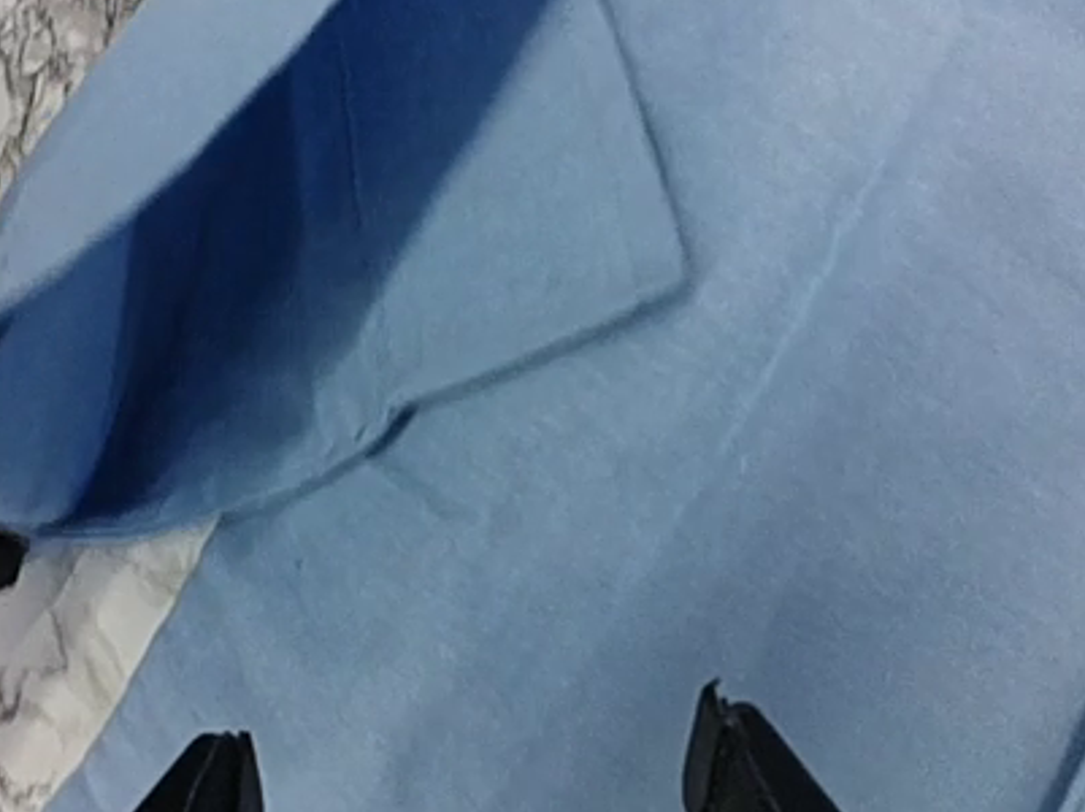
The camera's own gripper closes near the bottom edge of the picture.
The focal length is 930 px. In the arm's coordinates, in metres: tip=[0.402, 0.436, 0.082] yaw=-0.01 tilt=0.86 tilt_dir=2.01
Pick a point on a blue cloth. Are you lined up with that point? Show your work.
Blue cloth: pixel (699, 212)
Where the gripper would land if lowered straight down: (620, 702)
Gap right in the image ≈ 0.019 m
Gap up in the image ≈ 0.086 m
Image right, in the arm's axes = (cos(yaw), sin(yaw)) = (cos(-0.01), sin(-0.01)) = (1.000, -0.010)
Image up, in the arm's axes = (-sin(yaw), cos(yaw)) = (0.010, 1.000)
Move = gap right × image right + gap up × image up = 0.019 × (1.000, -0.010) + 0.086 × (0.010, 1.000) = (0.020, 0.086) m
Goal = tip + move = (0.402, 0.436) + (0.020, 0.086) = (0.422, 0.522) m
Length of the move = √(0.020² + 0.086²) = 0.088 m
Lined up (within 0.02 m)? 0.088 ≥ 0.02, so no
